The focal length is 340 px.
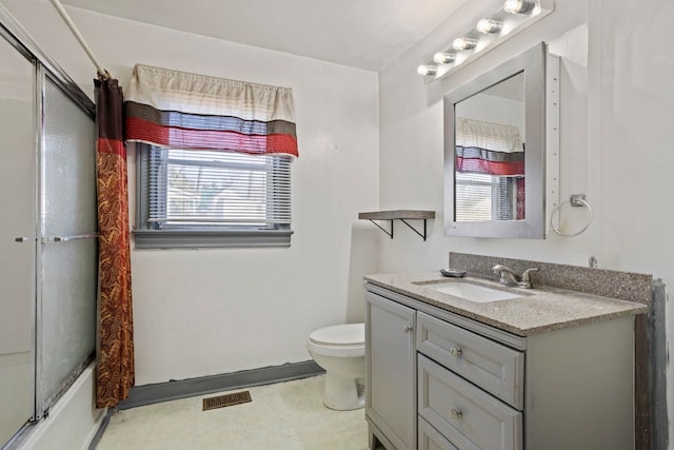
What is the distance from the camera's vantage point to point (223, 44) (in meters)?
2.30

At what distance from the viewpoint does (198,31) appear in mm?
2186

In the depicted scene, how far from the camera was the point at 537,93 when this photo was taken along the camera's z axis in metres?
1.43

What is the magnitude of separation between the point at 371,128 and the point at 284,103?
2.41ft

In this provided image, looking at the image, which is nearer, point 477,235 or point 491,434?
point 491,434

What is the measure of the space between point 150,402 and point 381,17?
2727 mm

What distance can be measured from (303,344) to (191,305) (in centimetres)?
84

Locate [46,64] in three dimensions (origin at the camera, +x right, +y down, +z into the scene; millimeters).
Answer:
(-1183, -653, 1388)

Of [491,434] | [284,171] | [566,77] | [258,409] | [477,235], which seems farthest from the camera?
[284,171]

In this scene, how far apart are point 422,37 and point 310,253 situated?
1.65m

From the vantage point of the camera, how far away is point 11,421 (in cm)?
133

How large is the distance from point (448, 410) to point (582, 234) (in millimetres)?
839

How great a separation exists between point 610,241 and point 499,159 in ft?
1.94

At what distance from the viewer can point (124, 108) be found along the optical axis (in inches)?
78.9

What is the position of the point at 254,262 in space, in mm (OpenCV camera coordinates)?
(-576, 264, 2371)

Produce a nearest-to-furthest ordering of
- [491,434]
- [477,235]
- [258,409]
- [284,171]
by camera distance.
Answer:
[491,434], [477,235], [258,409], [284,171]

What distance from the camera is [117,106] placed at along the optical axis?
193 centimetres

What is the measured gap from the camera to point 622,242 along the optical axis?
3.93 ft

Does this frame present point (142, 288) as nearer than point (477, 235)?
No

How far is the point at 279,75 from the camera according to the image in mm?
2449

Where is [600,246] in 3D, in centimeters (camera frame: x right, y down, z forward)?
(98, 8, 126)

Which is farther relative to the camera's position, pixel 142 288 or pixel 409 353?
pixel 142 288

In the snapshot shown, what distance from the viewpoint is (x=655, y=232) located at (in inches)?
43.8
